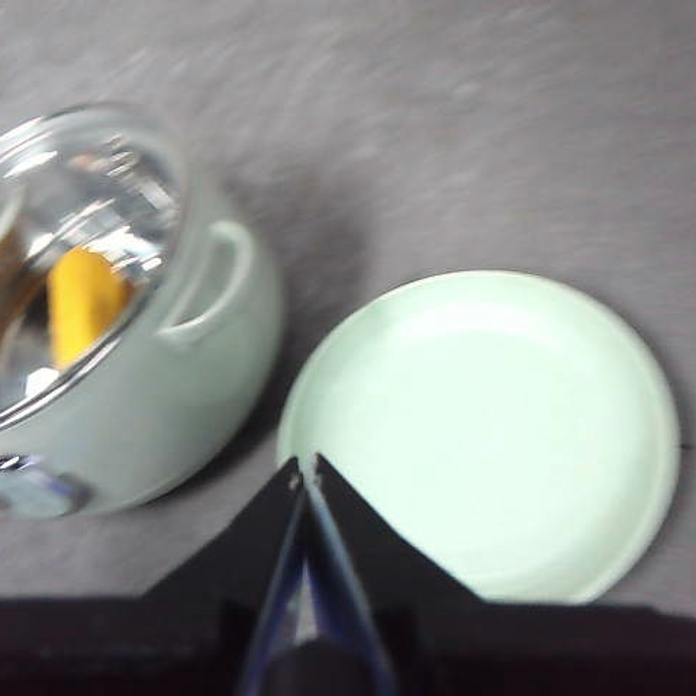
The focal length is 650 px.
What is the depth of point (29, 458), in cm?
33.2
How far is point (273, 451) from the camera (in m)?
0.411
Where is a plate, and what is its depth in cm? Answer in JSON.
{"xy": [493, 409], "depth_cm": 36.1}
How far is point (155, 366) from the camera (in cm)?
33.3
